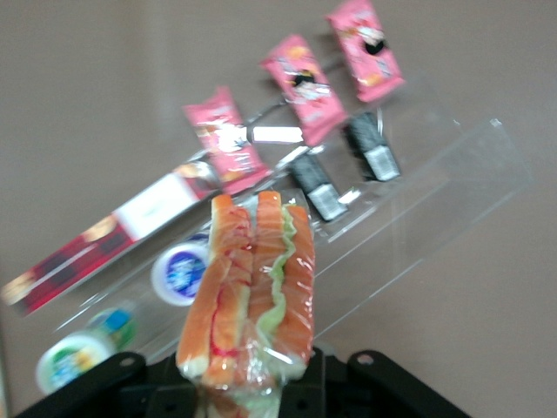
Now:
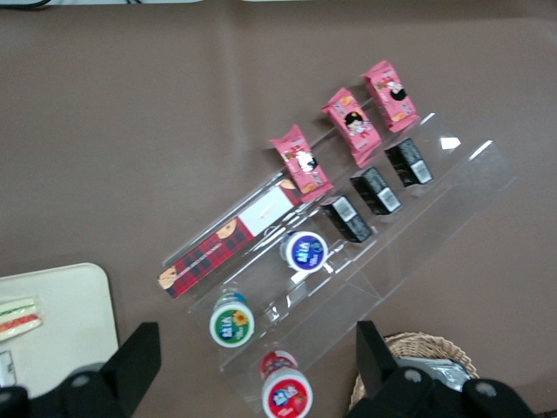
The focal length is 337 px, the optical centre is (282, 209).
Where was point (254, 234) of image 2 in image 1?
[137, 237]
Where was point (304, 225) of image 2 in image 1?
hidden
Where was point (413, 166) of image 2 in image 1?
[371, 155]
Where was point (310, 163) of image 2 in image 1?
[238, 140]
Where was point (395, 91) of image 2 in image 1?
[371, 42]
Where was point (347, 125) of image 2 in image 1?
[293, 89]
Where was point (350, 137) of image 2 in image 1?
[297, 105]
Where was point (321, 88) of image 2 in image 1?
[274, 35]
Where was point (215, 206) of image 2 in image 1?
[123, 190]
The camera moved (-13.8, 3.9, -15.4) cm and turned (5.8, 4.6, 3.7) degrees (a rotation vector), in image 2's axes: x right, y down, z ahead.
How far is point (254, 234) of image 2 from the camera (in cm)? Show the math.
Same point in image 1: (137, 237)
Lens distortion: small
Without the rotation = (137, 237) rotated by (-5.8, -4.6, -3.7) degrees = (105, 284)
Disparity in x = 105 - 254 = -149 px
Pixels from centre = 105 - 282 = -177 px
Depth = (focal length × move right - pixels from centre × move ahead) / disparity = (337 × (-13.8) - (-177) × (-15.4)) / (-149) = (-4650.6 - 2725.8) / (-149) = -7376.4 / (-149) = 49.5 cm
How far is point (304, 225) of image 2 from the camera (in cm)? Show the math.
Same point in image 1: hidden, so can't triangulate
Depth by eye ≈ 60.2 cm
